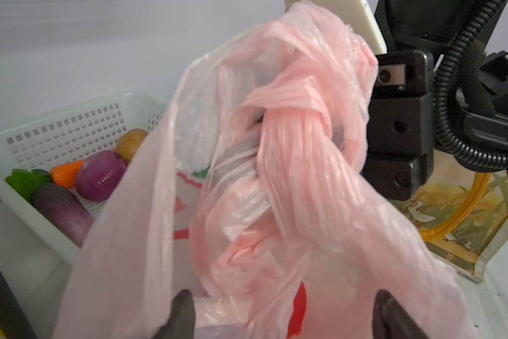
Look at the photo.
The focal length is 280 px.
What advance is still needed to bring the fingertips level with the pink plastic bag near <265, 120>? Roughly 0.023 m.
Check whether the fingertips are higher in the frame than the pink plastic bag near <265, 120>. No.
